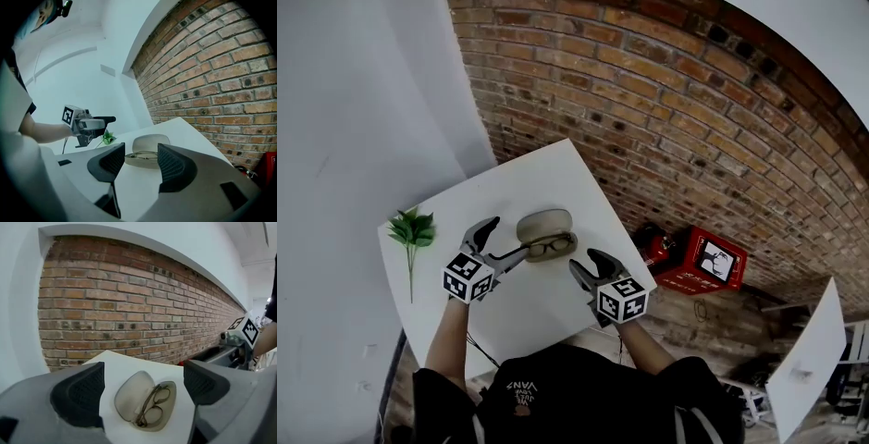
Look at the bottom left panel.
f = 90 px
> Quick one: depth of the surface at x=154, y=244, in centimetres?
35.7
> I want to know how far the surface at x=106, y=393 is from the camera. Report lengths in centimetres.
24.9
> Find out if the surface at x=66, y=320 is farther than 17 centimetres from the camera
Yes.
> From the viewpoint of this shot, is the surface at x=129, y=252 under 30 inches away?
Yes.
